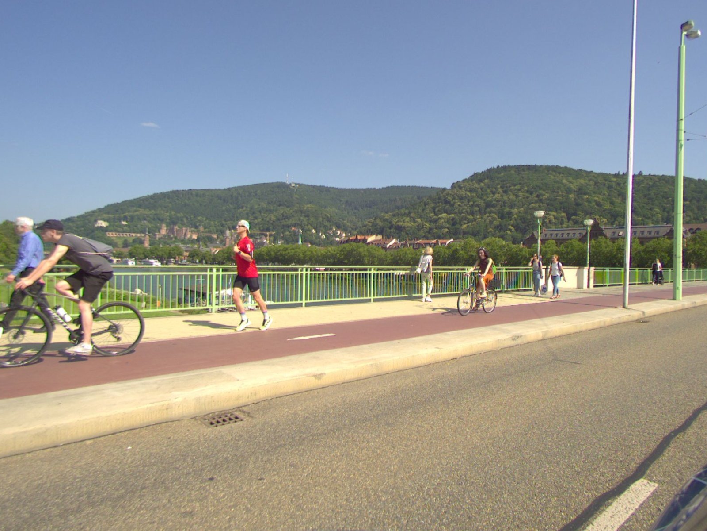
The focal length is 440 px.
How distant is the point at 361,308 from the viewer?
1133 cm

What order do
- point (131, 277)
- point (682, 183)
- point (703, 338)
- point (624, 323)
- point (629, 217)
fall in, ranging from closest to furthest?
point (131, 277)
point (703, 338)
point (624, 323)
point (629, 217)
point (682, 183)

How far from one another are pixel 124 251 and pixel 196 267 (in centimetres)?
396

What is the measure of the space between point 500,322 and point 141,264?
7.67 metres

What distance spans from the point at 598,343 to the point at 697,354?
1.49 metres

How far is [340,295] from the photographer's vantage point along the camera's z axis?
12.3 m

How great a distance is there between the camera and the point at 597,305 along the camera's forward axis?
46.0ft

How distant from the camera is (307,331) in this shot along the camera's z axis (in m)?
7.92

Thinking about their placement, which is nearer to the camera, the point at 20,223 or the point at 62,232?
the point at 62,232

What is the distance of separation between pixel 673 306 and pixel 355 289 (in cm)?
1105

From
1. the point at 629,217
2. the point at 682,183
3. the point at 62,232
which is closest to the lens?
the point at 62,232

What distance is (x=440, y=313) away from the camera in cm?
1092

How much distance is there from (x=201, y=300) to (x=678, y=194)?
1866 cm

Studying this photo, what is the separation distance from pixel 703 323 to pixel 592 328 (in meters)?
3.71

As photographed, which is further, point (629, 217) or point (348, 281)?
point (629, 217)

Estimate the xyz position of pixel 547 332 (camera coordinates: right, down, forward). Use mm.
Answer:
(4034, 1353, 9156)

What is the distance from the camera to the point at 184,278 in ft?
31.1

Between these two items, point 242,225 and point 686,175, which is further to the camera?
point 686,175

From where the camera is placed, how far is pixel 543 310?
12.2 metres

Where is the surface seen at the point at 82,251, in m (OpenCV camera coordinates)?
(-3.35, -0.16, 5.40)

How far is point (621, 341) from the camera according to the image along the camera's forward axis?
8691 mm

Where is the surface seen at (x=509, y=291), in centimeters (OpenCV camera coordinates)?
(649, 104, 1827)

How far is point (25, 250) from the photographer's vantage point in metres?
6.96
